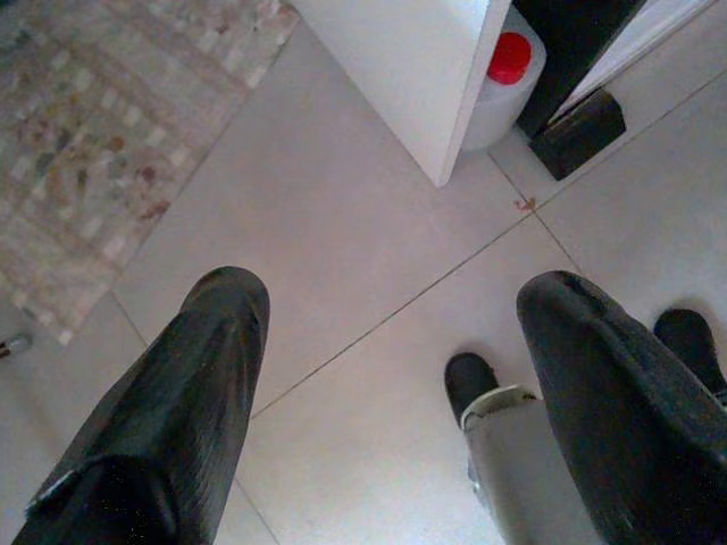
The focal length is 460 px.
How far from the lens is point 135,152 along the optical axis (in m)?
0.723

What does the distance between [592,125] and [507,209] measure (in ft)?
0.488

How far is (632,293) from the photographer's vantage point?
2.019 feet

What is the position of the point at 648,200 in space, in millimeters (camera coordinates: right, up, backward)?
(379, 94, -617)

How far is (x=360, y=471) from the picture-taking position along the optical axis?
0.647 m

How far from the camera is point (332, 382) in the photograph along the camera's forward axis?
65.8 centimetres

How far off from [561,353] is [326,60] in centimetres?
69.2

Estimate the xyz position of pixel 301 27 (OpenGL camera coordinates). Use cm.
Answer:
(-9.9, 36.7, -69.6)

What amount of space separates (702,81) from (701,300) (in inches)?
11.56

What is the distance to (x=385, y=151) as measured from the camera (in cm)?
66.2

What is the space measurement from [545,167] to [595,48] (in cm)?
23.5

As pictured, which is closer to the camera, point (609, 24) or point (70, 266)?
point (609, 24)

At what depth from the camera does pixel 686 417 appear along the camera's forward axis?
0.058 metres

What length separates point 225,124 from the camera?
0.705m

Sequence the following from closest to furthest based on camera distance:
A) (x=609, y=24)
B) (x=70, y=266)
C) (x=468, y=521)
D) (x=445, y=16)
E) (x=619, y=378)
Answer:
(x=619, y=378)
(x=445, y=16)
(x=609, y=24)
(x=468, y=521)
(x=70, y=266)

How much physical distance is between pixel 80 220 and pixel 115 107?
19.0cm

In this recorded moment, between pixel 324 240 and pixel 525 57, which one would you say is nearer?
pixel 525 57

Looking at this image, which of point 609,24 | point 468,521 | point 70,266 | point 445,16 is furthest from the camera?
point 70,266

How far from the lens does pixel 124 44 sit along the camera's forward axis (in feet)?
2.408

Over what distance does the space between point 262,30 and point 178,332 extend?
0.747m

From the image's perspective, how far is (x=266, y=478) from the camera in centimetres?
66.4

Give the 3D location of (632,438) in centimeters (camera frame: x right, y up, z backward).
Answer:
(3.8, -2.4, -6.5)

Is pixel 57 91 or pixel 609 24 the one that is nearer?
pixel 609 24
